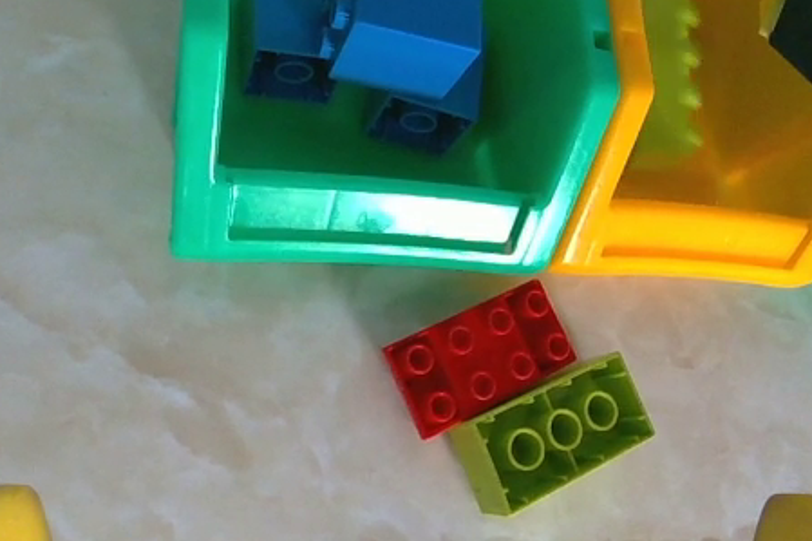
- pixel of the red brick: (481, 357)
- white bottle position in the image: white bottle not found
